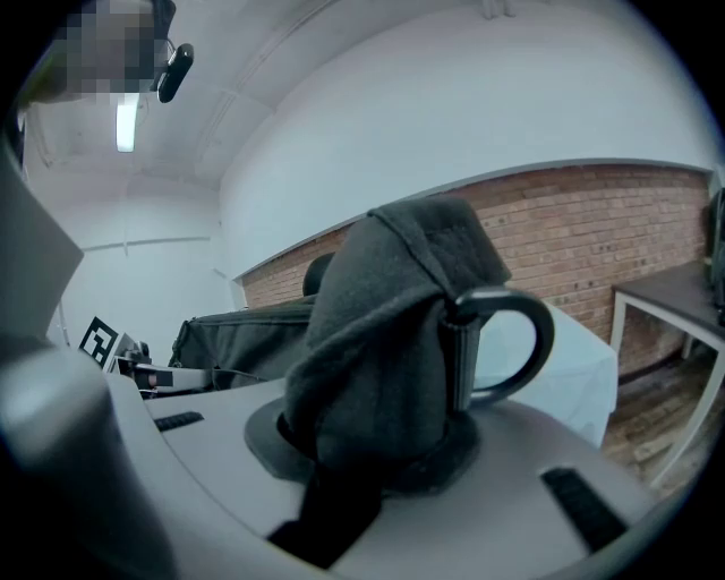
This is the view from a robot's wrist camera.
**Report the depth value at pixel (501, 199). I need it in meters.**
~0.664 m

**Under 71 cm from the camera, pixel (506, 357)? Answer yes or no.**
yes

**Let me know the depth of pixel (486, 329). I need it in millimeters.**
~582 mm

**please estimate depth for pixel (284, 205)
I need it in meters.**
~1.232 m

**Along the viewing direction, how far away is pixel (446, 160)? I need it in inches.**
~26.0 in

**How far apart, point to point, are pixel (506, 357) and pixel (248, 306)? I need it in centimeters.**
~271.5 cm

